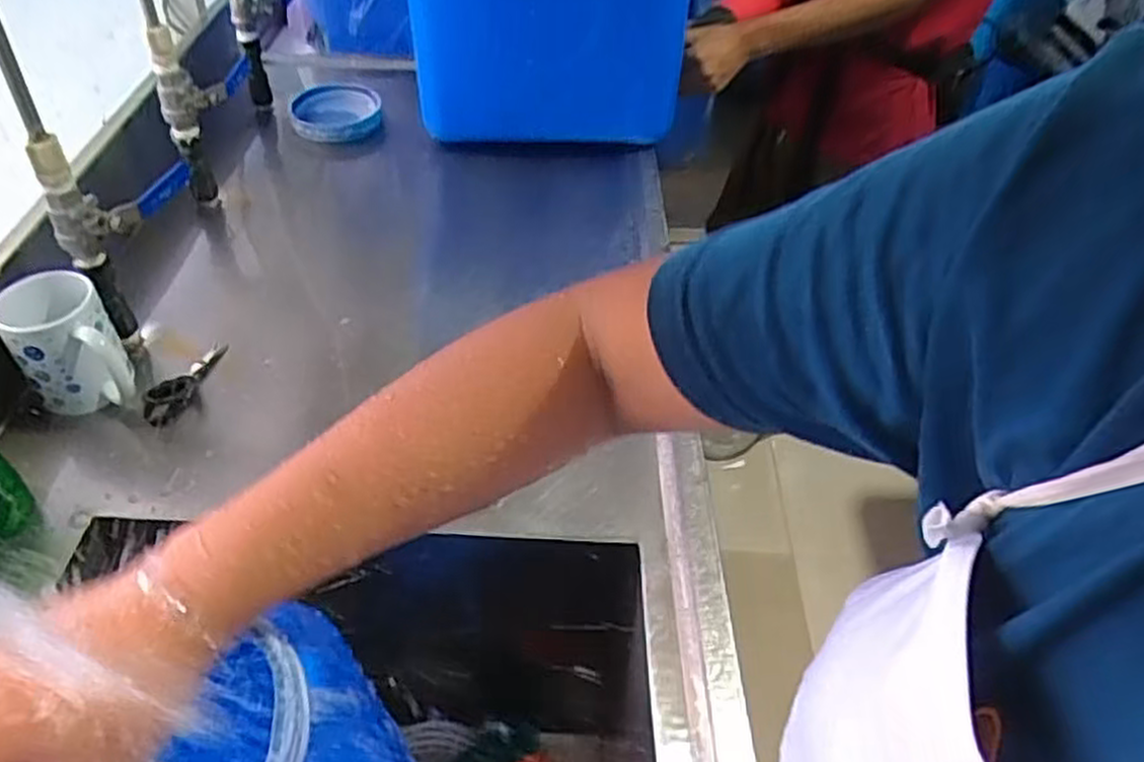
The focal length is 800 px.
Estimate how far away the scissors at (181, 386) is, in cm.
71.1
